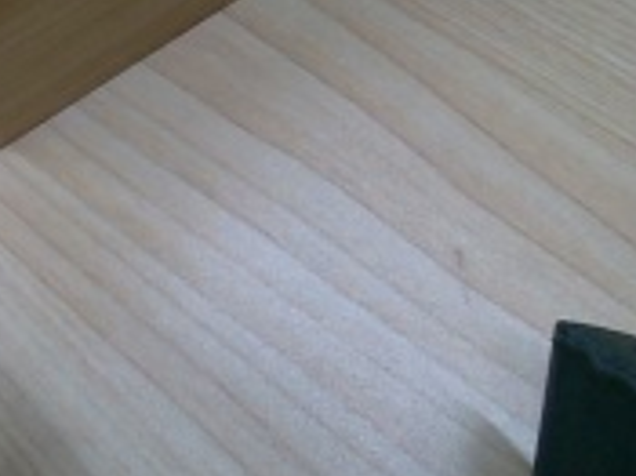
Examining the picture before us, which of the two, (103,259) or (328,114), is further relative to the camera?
(328,114)

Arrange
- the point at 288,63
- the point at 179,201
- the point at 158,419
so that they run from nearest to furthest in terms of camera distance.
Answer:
the point at 158,419 → the point at 179,201 → the point at 288,63

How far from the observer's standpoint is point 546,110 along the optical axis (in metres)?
0.147

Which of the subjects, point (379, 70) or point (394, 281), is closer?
point (394, 281)

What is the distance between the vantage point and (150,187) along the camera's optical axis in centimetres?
12.6

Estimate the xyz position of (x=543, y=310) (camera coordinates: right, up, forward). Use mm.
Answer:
(32, -11, 122)

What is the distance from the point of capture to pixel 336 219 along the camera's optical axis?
12.7 centimetres

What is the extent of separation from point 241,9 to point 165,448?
0.288ft

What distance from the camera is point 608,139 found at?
14.4 centimetres

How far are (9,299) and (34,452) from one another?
0.024 meters

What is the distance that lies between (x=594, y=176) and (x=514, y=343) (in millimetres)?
36

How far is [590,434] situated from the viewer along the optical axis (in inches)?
3.26

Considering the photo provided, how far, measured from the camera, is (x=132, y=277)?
0.116 m

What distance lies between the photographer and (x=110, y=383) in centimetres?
10.5

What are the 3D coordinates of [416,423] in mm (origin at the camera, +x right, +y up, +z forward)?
(13, -25, 109)

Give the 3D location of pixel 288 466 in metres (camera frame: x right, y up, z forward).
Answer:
(-0.004, -0.030, 0.103)

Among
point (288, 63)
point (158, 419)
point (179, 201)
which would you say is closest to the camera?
point (158, 419)

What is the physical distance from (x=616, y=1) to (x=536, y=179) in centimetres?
5.0

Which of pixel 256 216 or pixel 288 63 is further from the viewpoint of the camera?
pixel 288 63

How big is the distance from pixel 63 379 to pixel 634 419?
0.228ft

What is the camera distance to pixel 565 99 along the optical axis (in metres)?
0.149

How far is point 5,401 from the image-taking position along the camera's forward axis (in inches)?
4.00

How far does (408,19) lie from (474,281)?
5.7 centimetres
